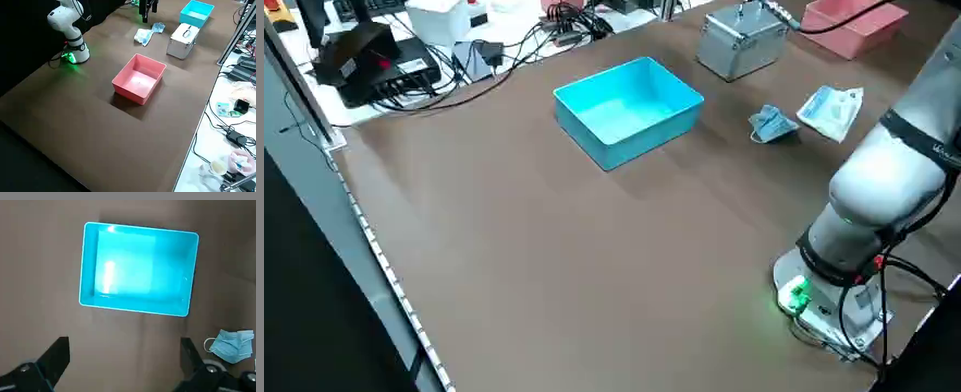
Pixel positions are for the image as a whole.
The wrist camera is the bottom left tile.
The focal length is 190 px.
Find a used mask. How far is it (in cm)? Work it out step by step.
Pixel: (232, 346)
Edge pixels: (229, 331), (229, 363)
Size in the image = 363 - 331 = 32 px
Physical size ≈ 11.1 cm
Distance from the camera = focal length · physical size / size in the image = 190 · 11.1 / 32 = 65.9 cm
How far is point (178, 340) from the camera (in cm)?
64.3
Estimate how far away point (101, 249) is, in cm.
62.0
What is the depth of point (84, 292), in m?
0.564
